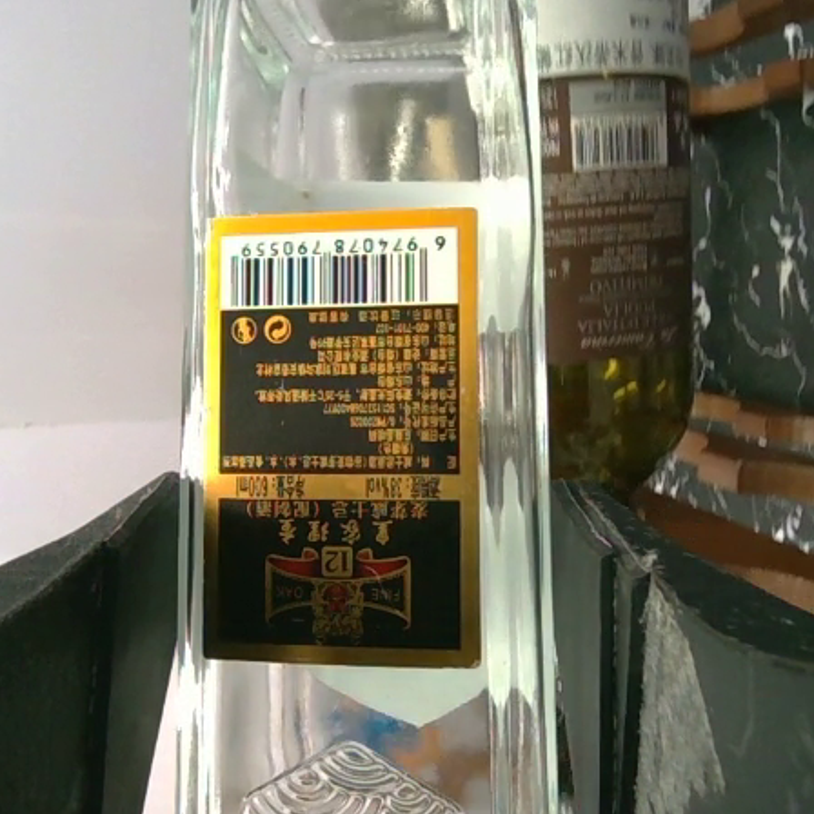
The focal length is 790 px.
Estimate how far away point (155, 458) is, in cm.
102.1
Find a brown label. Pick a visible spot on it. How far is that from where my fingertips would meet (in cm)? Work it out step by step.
Where the fingertips would meet: at (377, 494), depth ≈ 14.9 cm
Brown label: at (613, 119), depth ≈ 21.3 cm
Forward = object depth − fingertip depth = 21.3 − 14.9 = 6.4 cm
Right of the fingertips ≈ 6.0 cm
Down from the fingertips ≈ -9.4 cm
Total distance = √(forward² + right² + down²) = √(6.4² + 6.0² + (-9.4)²) = 12.9 cm
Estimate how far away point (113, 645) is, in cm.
9.7
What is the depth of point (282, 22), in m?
0.17
